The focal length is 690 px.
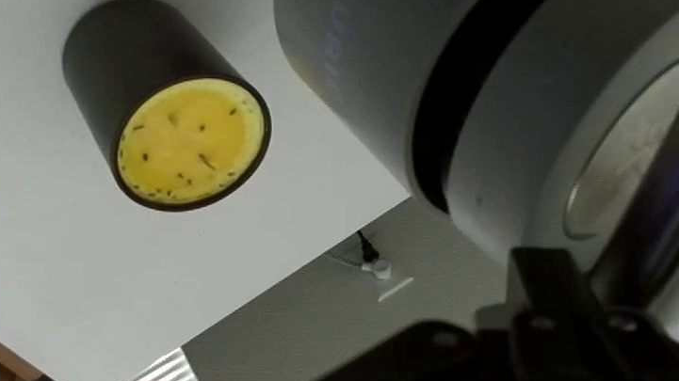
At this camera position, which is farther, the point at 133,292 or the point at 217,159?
the point at 133,292

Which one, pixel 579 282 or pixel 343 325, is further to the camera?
pixel 343 325

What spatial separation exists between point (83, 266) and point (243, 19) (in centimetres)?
22.4

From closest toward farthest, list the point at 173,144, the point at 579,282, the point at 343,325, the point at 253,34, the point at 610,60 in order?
the point at 579,282
the point at 610,60
the point at 173,144
the point at 253,34
the point at 343,325

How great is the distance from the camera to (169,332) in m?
0.641

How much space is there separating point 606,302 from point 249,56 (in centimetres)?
38.9

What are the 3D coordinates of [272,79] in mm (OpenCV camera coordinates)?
(-48, -82, 527)

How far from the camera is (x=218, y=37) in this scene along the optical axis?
0.484 m

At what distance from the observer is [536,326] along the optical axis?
121mm

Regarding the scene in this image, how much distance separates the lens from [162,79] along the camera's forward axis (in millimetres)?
379

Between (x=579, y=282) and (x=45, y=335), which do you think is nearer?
(x=579, y=282)

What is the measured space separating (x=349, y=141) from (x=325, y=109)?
0.157ft

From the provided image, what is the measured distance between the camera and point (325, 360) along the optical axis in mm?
1091

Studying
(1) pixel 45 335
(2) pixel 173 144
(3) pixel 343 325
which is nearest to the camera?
(2) pixel 173 144

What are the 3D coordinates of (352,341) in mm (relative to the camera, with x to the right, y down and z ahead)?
(22, 241, 1094)

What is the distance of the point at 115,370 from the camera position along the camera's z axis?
636mm

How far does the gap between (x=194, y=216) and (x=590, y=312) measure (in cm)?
47.1

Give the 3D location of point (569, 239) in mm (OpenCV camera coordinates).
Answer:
(66, 14, 192)

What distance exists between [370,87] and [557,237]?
2.81 inches

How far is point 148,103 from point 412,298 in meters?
0.794

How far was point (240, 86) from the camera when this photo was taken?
0.390m

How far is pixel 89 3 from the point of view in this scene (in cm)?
43.1

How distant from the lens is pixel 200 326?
2.159 ft
